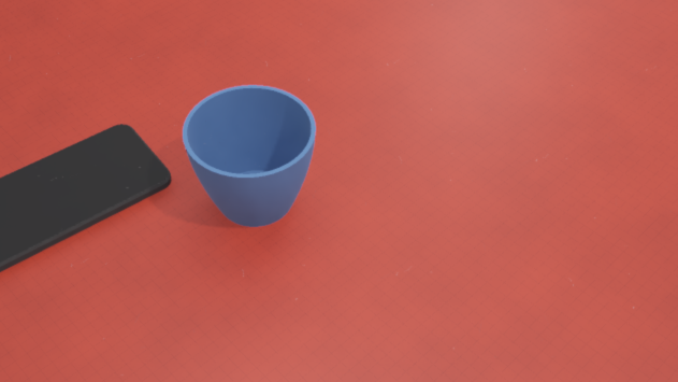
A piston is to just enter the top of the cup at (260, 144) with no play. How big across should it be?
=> 8.1 centimeters
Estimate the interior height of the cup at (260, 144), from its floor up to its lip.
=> 6.6 centimeters
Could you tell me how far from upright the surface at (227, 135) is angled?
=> 14 degrees
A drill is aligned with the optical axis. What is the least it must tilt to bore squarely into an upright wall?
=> 48 degrees
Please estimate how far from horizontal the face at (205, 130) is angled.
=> 80 degrees
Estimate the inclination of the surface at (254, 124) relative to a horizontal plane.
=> 77 degrees
